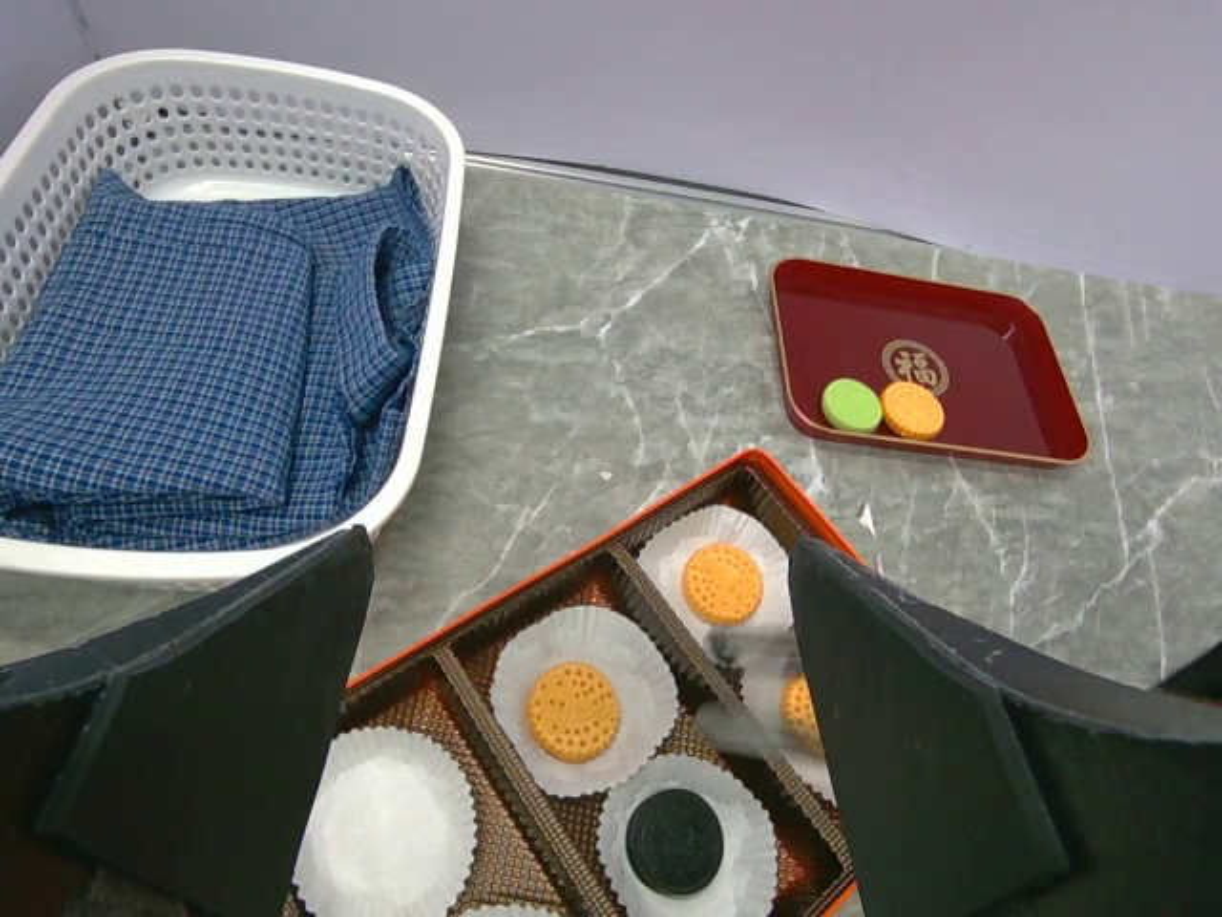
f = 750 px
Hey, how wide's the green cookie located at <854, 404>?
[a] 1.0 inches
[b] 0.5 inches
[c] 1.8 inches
c
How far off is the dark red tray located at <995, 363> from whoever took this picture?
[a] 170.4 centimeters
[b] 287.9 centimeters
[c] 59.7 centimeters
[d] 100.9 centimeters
c
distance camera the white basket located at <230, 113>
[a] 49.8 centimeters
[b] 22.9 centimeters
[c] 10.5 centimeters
a
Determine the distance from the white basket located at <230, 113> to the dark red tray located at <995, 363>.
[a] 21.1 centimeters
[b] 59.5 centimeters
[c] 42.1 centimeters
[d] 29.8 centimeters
b
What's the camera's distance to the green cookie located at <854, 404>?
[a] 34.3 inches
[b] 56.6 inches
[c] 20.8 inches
c
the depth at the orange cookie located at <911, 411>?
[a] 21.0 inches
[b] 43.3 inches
a
